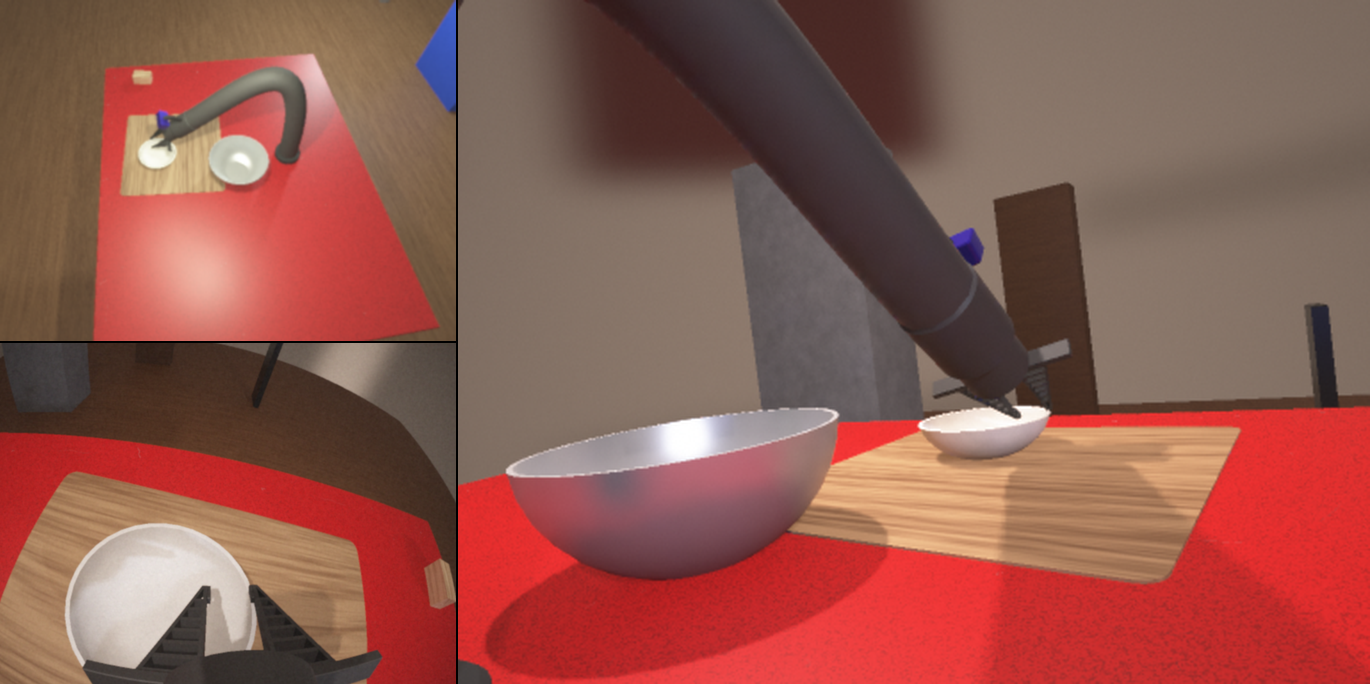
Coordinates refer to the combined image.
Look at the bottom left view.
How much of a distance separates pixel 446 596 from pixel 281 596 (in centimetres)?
27.7

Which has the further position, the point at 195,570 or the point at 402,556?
the point at 402,556

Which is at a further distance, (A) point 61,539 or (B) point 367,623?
(B) point 367,623

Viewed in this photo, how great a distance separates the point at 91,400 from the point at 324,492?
6.235ft

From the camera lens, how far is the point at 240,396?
1985 millimetres

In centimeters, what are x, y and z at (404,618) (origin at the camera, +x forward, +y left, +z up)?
(20.4, -22.5, -12.9)

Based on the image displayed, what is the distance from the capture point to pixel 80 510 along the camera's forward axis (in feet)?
0.596

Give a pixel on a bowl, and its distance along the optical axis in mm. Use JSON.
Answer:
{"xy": [152, 595], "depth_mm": 155}

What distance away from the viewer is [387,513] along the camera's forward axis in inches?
12.26

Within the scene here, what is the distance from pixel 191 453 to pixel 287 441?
1.600 meters

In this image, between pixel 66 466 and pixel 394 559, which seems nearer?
pixel 66 466

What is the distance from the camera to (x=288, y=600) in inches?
7.29

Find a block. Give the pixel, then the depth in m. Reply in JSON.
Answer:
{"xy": [440, 584], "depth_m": 0.223}

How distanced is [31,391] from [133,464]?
185.8 centimetres

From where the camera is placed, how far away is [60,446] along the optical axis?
0.220m

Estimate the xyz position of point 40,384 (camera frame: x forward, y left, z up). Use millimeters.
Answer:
(1062, 1359, 972)

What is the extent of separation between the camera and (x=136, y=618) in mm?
141

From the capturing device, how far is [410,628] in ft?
0.644

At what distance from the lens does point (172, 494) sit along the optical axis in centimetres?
21.9
